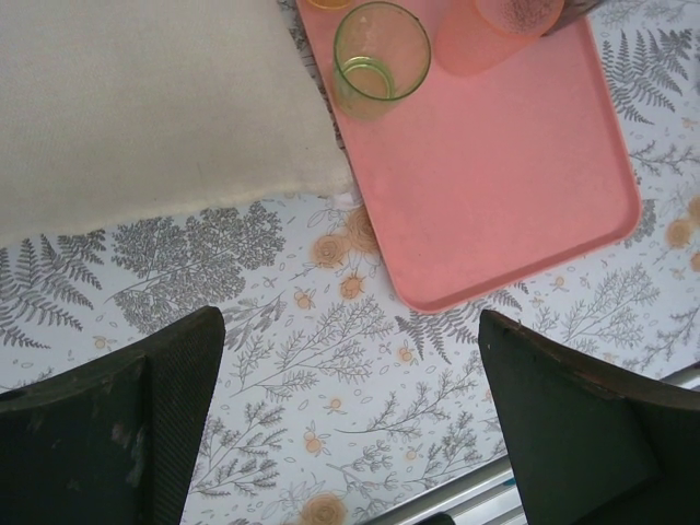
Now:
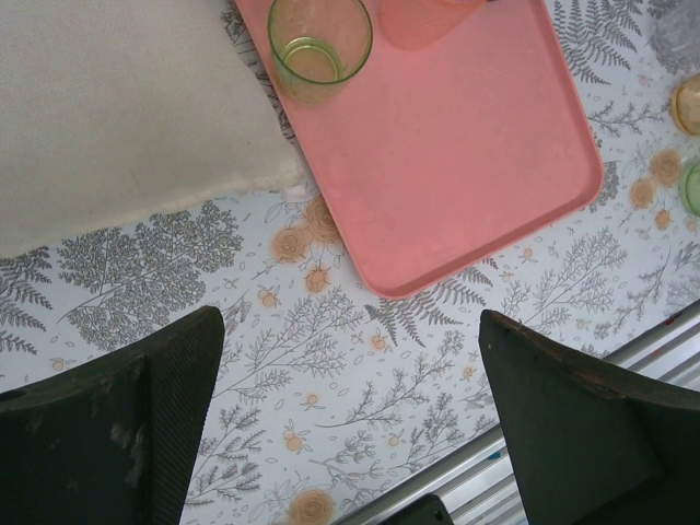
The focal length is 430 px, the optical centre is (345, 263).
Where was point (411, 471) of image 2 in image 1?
[426, 488]
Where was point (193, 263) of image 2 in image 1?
[236, 258]
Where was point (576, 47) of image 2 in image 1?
[622, 86]
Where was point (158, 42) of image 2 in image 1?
[237, 48]
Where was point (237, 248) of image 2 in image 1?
[279, 249]
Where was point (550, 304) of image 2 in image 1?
[578, 334]
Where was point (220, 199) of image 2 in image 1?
[268, 201]
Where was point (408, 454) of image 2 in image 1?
[424, 469]
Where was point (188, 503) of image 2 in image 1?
[205, 493]
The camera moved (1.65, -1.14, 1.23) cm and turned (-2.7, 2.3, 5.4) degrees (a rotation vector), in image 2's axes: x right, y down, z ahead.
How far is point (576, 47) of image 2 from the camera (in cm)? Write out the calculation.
In image 1: (622, 86)
Lens distortion: small
With the camera's turn undone = (622, 86) rotated by (2.7, -2.3, -5.4) degrees = (585, 42)
Disparity in x = 585 − 576 = 9 px, too small to triangulate
Depth ≈ 42.3 cm
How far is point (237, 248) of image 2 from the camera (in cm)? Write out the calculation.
In image 1: (279, 249)
Lens distortion: small
With the camera's turn undone = (279, 249) rotated by (2.7, -2.3, -5.4) degrees = (259, 236)
Disparity in x = 259 − 237 = 22 px
Pixels from centre = 259 − 345 = -86 px
Depth = (focal length × move right − pixels from centre × move ahead) / disparity = (430 × 1.65 − (-86) × 1.23) / 22 = (709.5 − (-105.78)) / 22 = 815.28 / 22 = 37.1 cm
